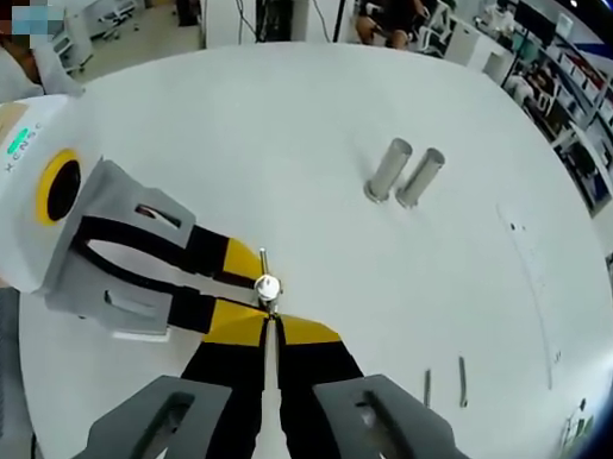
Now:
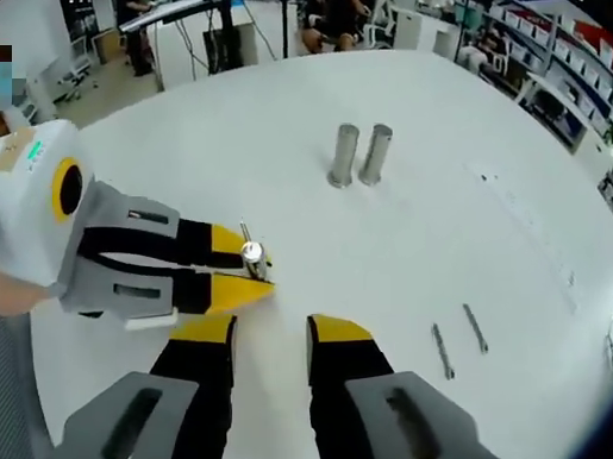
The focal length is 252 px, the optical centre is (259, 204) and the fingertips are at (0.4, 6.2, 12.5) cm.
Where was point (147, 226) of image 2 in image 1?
[155, 227]
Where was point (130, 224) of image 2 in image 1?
[136, 220]
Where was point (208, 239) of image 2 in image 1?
[222, 256]
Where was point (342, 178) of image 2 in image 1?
[379, 193]
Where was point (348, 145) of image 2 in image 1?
[396, 161]
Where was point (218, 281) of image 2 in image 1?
[222, 307]
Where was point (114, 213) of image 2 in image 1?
[120, 204]
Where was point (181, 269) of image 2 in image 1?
[184, 287]
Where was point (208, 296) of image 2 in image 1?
[209, 321]
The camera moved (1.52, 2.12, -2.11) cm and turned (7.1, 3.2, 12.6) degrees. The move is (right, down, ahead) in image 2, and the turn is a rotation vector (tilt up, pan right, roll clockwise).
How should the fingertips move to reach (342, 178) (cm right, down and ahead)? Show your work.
Match in image 1: (379, 193)
Lens distortion: too large to triangulate
Depth ~ 24.6 cm
Right of the camera ~ 8.4 cm
Down from the camera ~ -2.6 cm
From the fingertips = (right, down, depth) - fingertips = (8.4, -2.6, 24.6) - (0.4, 6.2, 12.5) = (8.0, -8.8, 12.1) cm
Is that point where the fingertips would close? no
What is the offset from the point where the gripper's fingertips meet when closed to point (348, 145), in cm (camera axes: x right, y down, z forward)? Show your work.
Match in image 1: (396, 161)
Lens distortion: too large to triangulate
Depth ~ 21.6 cm
Right of the camera ~ 8.1 cm
Down from the camera ~ -5.4 cm
From the fingertips = (right, down, depth) - fingertips = (8.1, -5.4, 21.6) - (0.4, 6.2, 12.5) = (7.7, -11.6, 9.1) cm
Is that point where the fingertips would close? no
